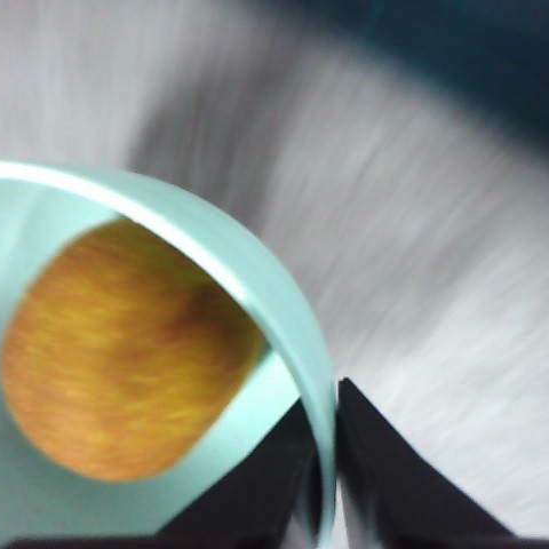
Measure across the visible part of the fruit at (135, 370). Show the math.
Actual size ≈ 5.1 cm
Endpoints: (32, 284), (205, 430)
Size in the image = √((205 - 32)² + (430 - 284)²) = 226 px
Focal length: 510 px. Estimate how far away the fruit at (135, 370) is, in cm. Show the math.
Distance from the camera = focal length × actual size / size in the image = 510 × 5.1 / 226 = 11.5 cm
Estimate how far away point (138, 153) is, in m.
0.170
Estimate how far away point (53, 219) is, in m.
0.126
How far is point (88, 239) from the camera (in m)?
0.118
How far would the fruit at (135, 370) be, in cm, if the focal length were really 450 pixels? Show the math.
Distance from the camera = focal length × actual size / size in the image = 450 × 5.1 / 226 = 10.2 cm
